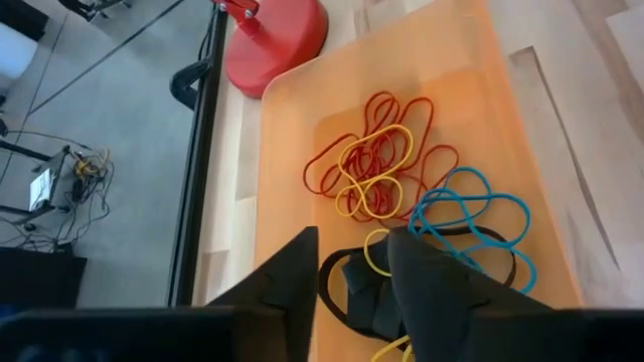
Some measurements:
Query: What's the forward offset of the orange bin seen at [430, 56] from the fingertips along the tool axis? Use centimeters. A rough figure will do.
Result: 19
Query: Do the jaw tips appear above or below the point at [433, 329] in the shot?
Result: above
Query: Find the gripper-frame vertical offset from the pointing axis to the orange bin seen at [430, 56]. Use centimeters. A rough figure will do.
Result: up: 6
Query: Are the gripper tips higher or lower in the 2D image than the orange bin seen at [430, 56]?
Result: lower
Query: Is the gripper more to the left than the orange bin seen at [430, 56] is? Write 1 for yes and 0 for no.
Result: 1
